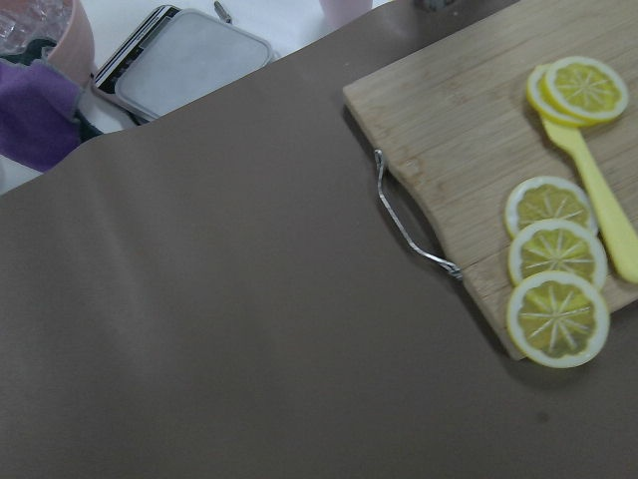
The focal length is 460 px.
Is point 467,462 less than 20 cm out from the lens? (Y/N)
N

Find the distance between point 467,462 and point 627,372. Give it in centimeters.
11.5 cm

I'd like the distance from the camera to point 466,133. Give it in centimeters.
34.1 cm

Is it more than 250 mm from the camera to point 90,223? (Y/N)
Y

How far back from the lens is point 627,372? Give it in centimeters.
28.7 cm

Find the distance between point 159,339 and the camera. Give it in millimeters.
344 mm

